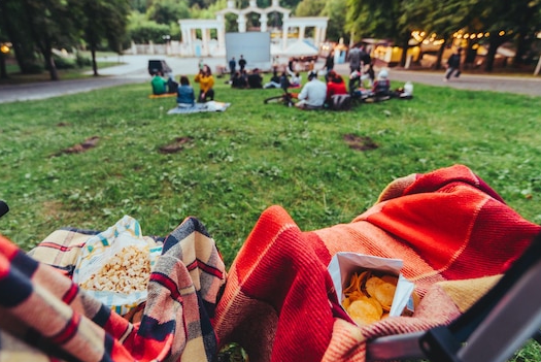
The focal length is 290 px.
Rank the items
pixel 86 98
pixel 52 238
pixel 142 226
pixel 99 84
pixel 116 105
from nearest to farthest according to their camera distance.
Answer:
pixel 52 238, pixel 142 226, pixel 116 105, pixel 86 98, pixel 99 84

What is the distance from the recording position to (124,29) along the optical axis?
89.7 ft

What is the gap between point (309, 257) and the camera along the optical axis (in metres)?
1.37

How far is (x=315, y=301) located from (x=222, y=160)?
458cm

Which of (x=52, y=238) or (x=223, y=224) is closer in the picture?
(x=52, y=238)

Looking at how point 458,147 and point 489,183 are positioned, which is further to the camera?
point 458,147

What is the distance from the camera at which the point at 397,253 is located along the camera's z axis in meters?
2.15

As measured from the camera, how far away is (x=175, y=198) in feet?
13.9

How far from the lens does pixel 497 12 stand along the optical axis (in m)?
20.4

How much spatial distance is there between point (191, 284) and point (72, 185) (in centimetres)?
418

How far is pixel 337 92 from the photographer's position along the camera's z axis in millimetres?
9622

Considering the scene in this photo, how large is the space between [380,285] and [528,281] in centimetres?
111

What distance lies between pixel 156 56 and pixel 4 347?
66.2 metres

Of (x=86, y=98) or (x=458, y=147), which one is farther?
(x=86, y=98)

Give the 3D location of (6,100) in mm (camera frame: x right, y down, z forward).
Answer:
(-12871, -3917, 13043)

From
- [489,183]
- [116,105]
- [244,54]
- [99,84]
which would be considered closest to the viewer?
[489,183]

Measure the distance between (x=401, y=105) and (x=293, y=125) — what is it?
4.52 m

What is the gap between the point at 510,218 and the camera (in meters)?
1.74

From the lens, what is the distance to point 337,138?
6765 millimetres

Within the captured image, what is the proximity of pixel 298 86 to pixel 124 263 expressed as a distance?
15.2 metres

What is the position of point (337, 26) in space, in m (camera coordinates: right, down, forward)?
(13.76, -32.23, 60.09)

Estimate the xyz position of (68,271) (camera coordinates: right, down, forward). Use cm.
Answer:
(-144, 64, 196)

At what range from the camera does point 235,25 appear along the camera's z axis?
75969mm
